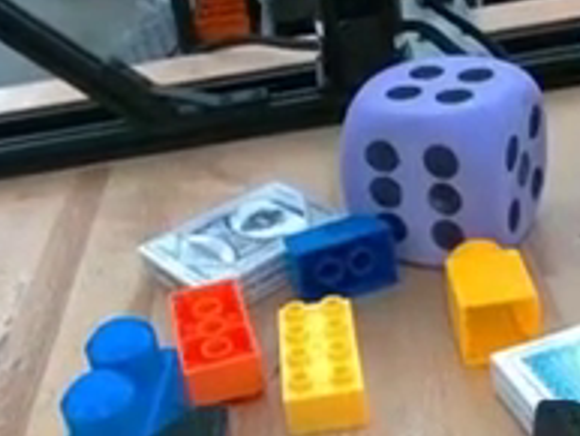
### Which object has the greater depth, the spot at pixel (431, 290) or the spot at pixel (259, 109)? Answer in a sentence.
Of the spot at pixel (431, 290) and the spot at pixel (259, 109), the camera is farther from the spot at pixel (259, 109).

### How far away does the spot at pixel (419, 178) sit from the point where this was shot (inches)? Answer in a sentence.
From the lens, the spot at pixel (419, 178) is about 17.5 inches away.

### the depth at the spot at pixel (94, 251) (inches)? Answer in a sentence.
From where the picture was taken, the spot at pixel (94, 251) is about 21.5 inches away.

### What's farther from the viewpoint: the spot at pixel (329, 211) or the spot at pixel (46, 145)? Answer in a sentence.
Of the spot at pixel (329, 211) and the spot at pixel (46, 145), the one with the larger depth is the spot at pixel (46, 145).

